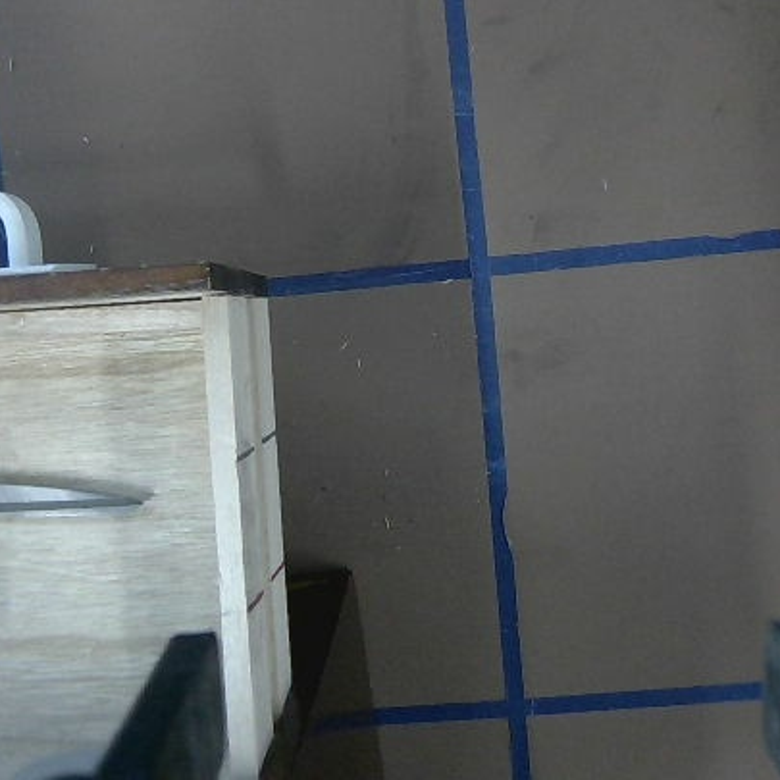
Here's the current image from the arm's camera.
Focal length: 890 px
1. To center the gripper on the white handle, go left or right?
left
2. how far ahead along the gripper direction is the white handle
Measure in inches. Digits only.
6.4
